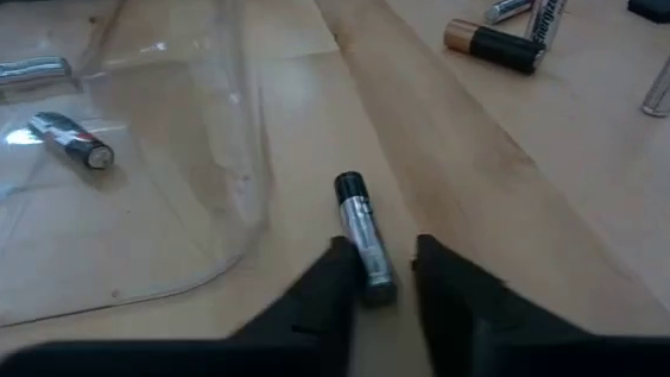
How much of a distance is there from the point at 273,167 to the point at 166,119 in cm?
6.7

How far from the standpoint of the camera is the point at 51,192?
0.149 metres

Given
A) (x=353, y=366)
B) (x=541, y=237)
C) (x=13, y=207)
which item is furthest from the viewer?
(x=13, y=207)

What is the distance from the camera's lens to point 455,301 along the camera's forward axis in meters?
0.072

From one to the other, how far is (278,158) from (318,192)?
27 millimetres

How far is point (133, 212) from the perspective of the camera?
13.8 centimetres

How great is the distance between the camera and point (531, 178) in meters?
0.143

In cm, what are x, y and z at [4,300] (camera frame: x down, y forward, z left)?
(3.3, 11.5, 9.8)

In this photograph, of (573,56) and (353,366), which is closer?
(353,366)

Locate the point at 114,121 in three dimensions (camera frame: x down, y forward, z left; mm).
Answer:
(-31, 183, 104)

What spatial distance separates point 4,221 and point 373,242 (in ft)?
0.435

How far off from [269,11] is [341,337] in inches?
10.14

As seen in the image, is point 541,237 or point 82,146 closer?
point 541,237

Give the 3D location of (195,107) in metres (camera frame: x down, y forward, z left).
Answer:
(-0.039, 0.189, 0.068)

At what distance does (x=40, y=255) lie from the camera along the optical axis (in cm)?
12.6

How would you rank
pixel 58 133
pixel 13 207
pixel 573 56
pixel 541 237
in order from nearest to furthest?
pixel 541 237, pixel 13 207, pixel 58 133, pixel 573 56

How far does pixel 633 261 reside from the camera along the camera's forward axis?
0.116 meters

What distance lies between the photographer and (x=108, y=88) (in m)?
0.208

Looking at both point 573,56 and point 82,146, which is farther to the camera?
point 573,56

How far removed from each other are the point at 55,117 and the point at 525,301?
20.5 centimetres

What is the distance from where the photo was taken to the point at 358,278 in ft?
0.343

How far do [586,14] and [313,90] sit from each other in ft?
0.624

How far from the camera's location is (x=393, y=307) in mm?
105
